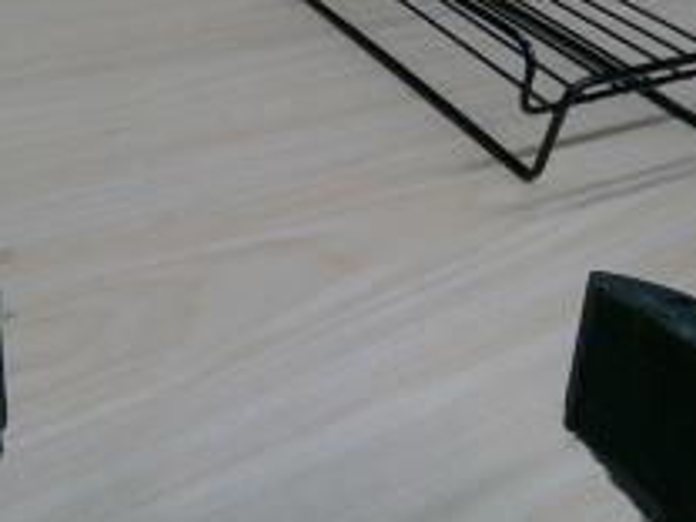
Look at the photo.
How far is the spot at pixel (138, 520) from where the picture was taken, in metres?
0.172 metres
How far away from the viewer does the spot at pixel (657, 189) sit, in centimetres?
32.0 centimetres
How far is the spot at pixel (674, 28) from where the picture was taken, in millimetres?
433 millimetres
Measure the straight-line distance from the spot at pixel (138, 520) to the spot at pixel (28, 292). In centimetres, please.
8.7 centimetres
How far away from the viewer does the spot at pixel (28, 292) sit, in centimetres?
21.9 centimetres
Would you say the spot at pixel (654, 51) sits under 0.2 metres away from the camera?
no
